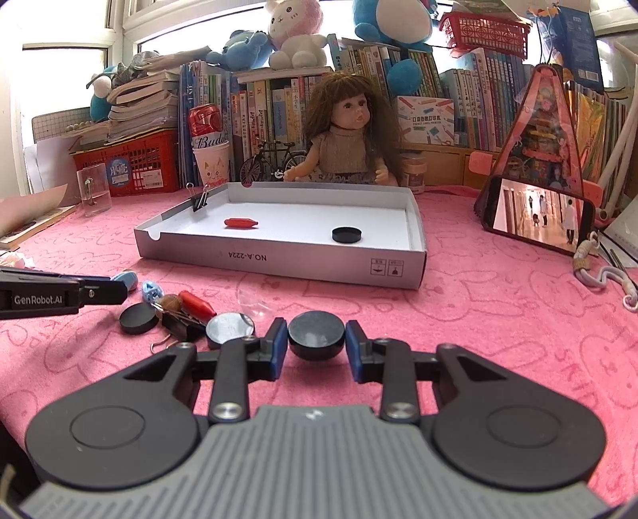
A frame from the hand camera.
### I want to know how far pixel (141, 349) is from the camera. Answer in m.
0.175

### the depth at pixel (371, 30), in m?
0.493

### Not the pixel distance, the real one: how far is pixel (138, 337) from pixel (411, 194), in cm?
36.8

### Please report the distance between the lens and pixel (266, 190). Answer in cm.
47.8

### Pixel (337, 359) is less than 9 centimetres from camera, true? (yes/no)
no

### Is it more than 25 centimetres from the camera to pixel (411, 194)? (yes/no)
yes

